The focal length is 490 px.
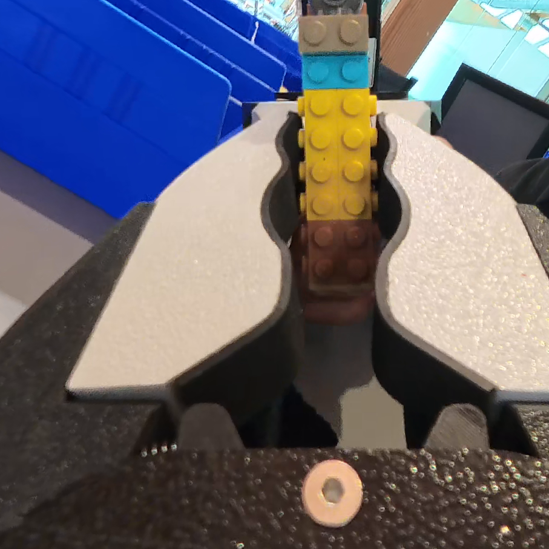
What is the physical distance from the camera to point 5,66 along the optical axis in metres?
0.247

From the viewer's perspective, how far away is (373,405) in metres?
0.278

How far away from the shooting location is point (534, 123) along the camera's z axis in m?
0.806

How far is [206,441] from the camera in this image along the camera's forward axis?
0.209ft

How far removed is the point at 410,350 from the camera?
0.070 meters

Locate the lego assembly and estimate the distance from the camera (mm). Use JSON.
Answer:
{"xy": [334, 146], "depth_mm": 112}

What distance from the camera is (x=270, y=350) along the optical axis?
2.96 inches

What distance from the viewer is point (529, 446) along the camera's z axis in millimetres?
60

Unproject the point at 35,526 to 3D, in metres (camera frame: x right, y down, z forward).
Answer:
(-0.022, 0.022, 0.057)

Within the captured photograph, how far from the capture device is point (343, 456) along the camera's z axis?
0.057 meters
